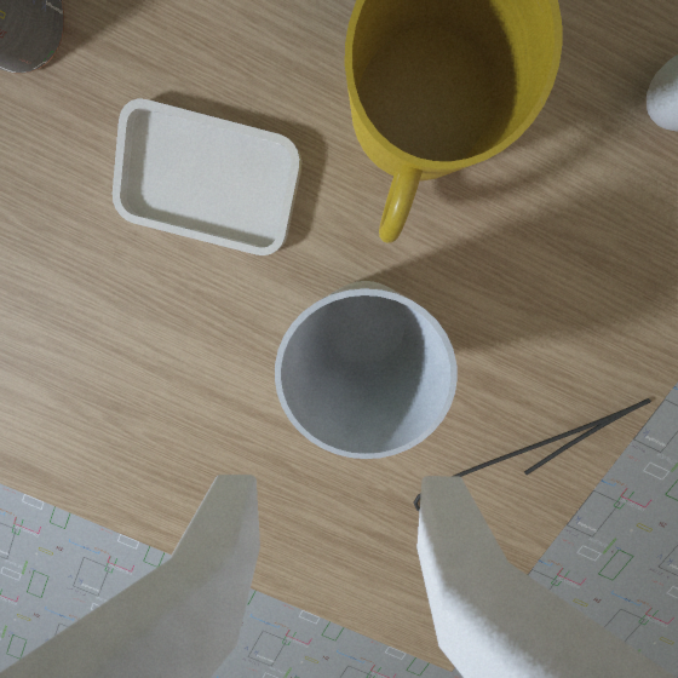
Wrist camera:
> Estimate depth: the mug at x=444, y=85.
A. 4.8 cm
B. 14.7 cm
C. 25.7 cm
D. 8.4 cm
C.
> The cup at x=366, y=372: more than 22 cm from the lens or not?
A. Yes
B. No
A.
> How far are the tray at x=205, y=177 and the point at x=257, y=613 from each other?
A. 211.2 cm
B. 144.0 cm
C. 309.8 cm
B.
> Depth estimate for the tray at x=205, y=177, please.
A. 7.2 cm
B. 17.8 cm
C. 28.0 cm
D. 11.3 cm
C.
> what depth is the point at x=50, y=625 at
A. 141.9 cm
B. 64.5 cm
A.
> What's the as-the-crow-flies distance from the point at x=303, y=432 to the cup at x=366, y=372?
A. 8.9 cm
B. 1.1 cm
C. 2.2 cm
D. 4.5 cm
A.
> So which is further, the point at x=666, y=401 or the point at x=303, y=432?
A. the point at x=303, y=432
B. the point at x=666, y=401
B.
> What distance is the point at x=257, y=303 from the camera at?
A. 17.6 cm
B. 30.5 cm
B.
